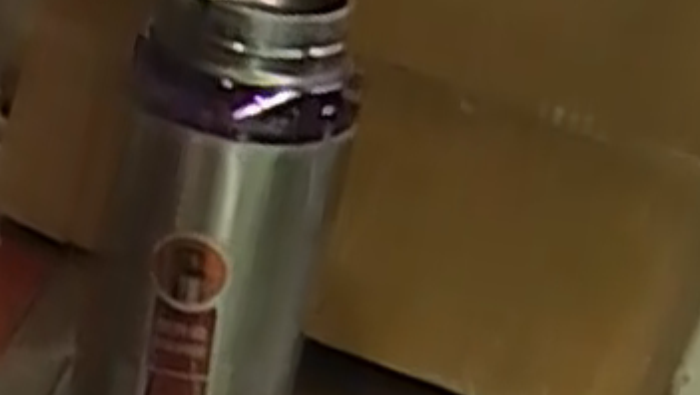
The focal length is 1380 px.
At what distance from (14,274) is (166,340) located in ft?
0.682

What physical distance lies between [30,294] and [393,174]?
0.174 m

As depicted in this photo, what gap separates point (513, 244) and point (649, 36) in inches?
4.74

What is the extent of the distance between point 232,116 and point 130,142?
3.8 cm

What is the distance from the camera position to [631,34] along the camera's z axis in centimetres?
64.4

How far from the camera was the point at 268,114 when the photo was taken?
425 mm

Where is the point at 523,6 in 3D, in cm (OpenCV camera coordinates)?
(7.7, -8.6, 64.1)

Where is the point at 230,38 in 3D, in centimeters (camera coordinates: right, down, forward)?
(-3.6, -4.7, 41.2)

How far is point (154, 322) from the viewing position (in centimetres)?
44.9

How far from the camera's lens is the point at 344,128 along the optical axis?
17.07 inches

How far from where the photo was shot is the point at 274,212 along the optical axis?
460mm

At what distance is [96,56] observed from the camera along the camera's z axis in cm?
58.6

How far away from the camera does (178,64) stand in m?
0.425

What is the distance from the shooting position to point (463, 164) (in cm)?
58.6

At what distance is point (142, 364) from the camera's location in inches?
18.03

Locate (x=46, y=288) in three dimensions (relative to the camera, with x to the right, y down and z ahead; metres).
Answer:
(-0.139, 0.041, 0.622)
